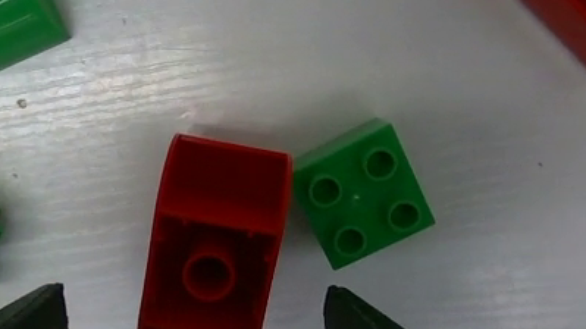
1. Quick one: tapping the green square lego seen at column 357, row 191 to move it farther from the red lego seen at column 223, row 199. right or left side, as seen in the image?
Left
2. If this photo is mirrored horizontally, which side of the green square lego seen at column 357, row 191 will the red lego seen at column 223, row 199 be on, right or left?
Right
